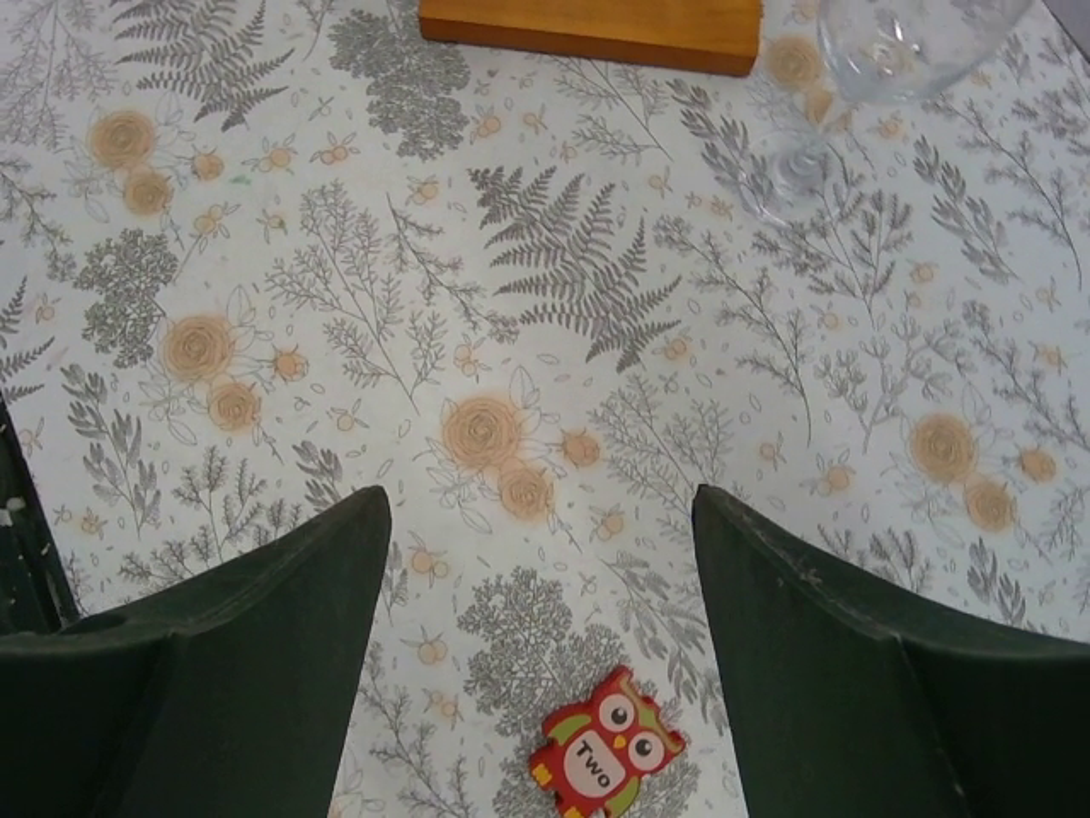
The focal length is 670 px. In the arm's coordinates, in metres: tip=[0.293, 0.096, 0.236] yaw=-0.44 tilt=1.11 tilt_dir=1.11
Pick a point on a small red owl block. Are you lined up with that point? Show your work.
Small red owl block: at (610, 740)
Spot straight below the gripper: (528, 548)
Error right in the image: about 0.041 m
Error up in the image: about -0.094 m
Image right, in the arm's axes = (cos(yaw), sin(yaw)) = (cos(-0.44), sin(-0.44)) = (0.905, -0.426)
Image up, in the arm's axes = (-sin(yaw), cos(yaw)) = (0.426, 0.905)
Move = error right * image right + error up * image up = 0.041 * (0.905, -0.426) + (-0.094) * (0.426, 0.905) = (-0.003, -0.103) m
Goal = tip + move = (0.293, 0.096) + (-0.003, -0.103) = (0.290, -0.007) m
Distance to move = sqrt((-0.003)^2 + (-0.103)^2) = 0.103 m
Lined up (within 0.02 m)? 0.103 >= 0.02, so no
